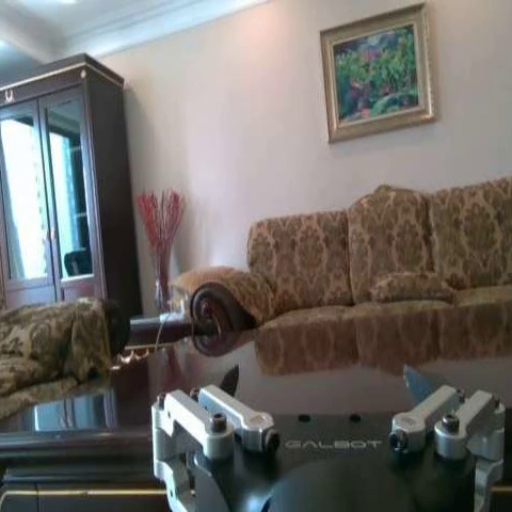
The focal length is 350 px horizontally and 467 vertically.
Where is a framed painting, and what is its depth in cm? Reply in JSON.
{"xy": [376, 58], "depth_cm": 261.5}
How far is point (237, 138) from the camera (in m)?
2.880
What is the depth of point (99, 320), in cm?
153.9
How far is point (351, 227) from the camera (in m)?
2.415
